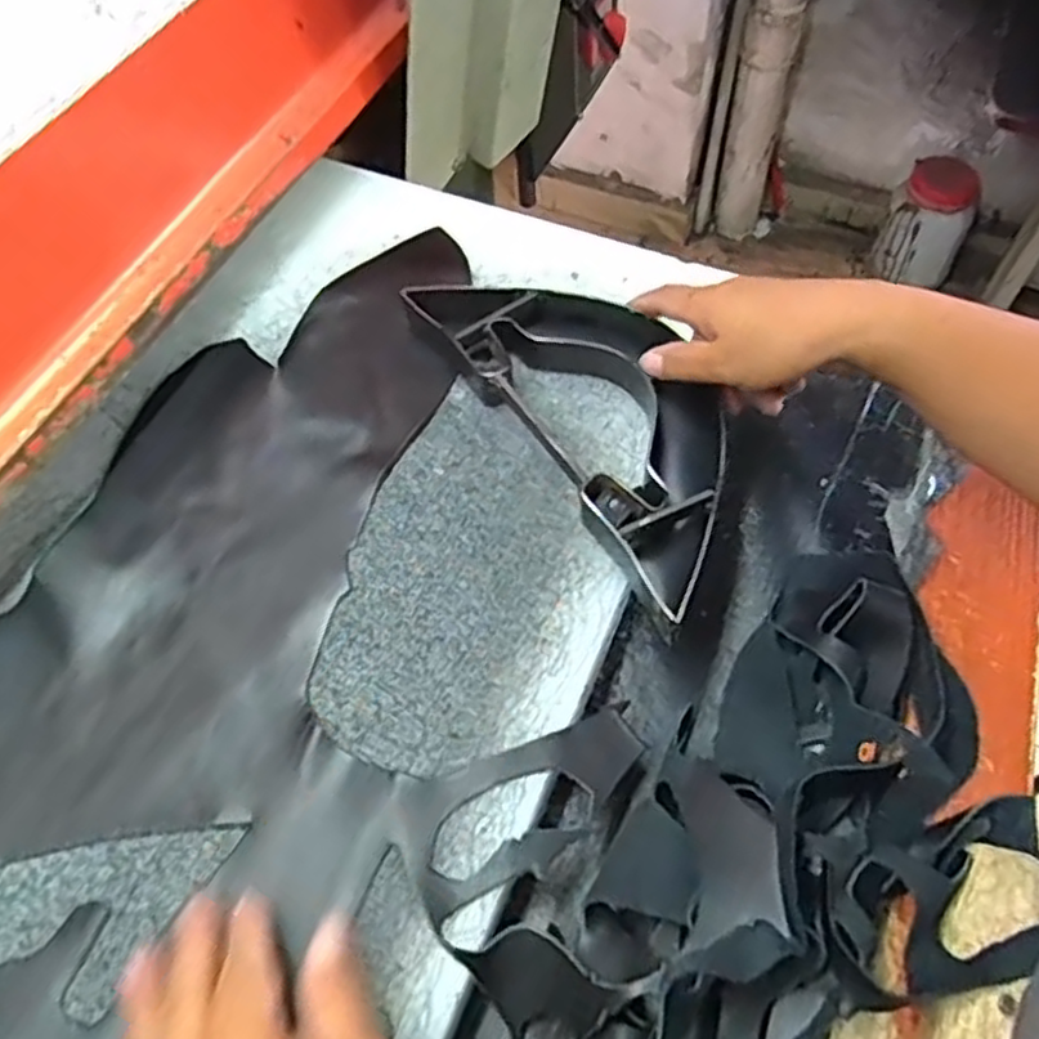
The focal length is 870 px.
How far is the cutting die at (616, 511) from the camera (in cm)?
51.6
